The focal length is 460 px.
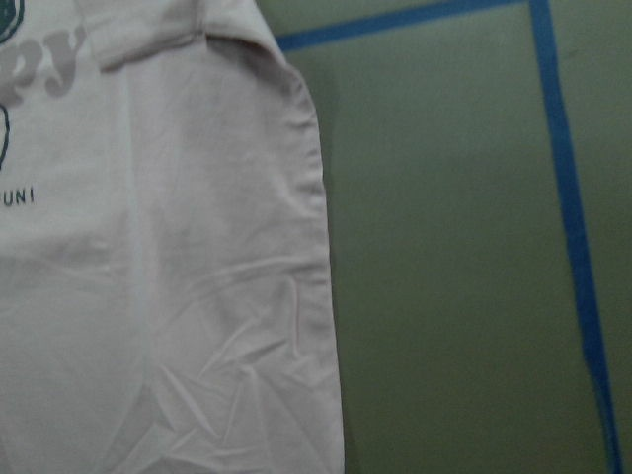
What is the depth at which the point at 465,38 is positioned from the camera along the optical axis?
0.239 metres

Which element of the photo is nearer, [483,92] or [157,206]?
[483,92]

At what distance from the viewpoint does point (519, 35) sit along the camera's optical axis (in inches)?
9.18

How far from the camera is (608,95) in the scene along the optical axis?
0.223 metres

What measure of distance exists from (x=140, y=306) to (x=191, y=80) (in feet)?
0.445

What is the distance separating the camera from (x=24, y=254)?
282mm

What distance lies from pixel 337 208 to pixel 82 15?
0.666ft

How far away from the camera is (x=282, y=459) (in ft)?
0.808

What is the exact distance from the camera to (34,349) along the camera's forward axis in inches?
10.96

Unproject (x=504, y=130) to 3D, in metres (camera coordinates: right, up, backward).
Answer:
(0.095, 0.053, -0.232)

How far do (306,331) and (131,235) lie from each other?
4.67 inches

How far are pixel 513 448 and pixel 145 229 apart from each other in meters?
0.230

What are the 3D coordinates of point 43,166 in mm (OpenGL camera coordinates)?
(-170, 43, -283)

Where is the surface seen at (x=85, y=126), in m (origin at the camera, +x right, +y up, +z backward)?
(-0.142, 0.067, -0.279)

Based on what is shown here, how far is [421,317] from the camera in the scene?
0.774 feet

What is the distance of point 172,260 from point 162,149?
0.065m

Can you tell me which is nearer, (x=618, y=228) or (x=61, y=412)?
(x=618, y=228)

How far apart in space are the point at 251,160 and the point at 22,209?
151 mm

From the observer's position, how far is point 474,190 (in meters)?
0.234

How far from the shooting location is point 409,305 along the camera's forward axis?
0.779 ft
